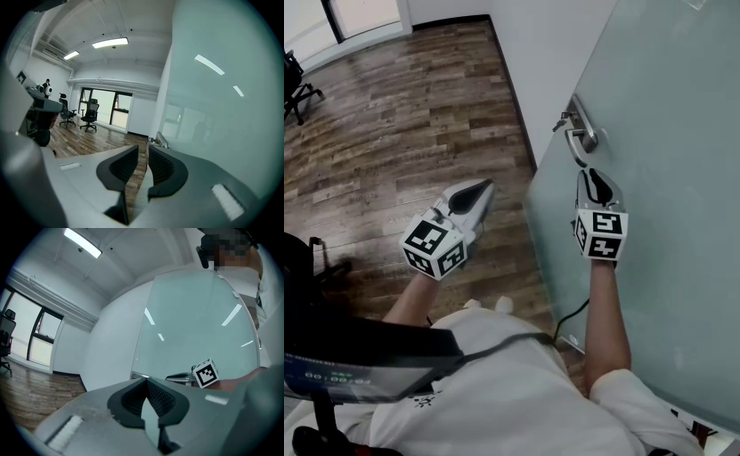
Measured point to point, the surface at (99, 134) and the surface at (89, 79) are 7.6 ft apart.
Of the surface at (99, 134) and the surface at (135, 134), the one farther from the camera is the surface at (135, 134).
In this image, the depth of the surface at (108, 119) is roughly 9.9 ft.
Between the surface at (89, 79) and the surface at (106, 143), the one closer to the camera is the surface at (106, 143).
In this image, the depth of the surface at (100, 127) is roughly 8.3 ft.
